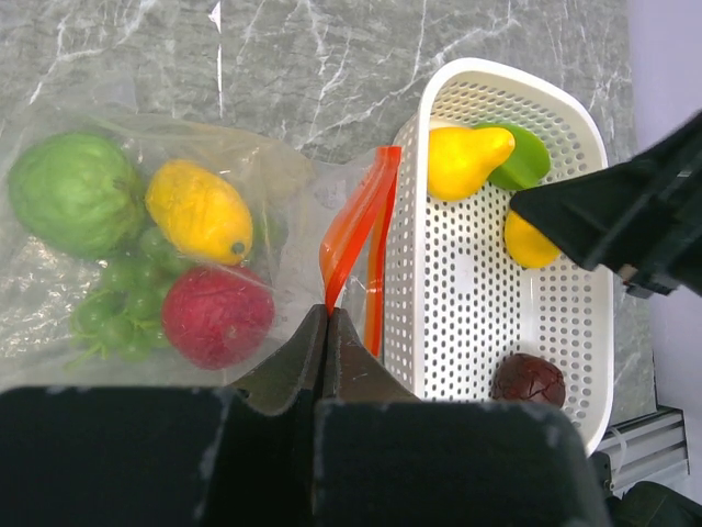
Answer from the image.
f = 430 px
### If you stretched a string from point [446, 31] straight to point [93, 188], how long would it be?
About 15.5 in

### Which has the larger distance to the camera, point [478, 131] or point [446, 31]?
Point [446, 31]

### Depth estimate for point [493, 372], please.
About 17.9 in

### Distance of point [485, 139] relative to point [478, 131]?
About 0.5 in

### How far away does point [108, 195] sit from the point where this was shot?
About 10.3 in

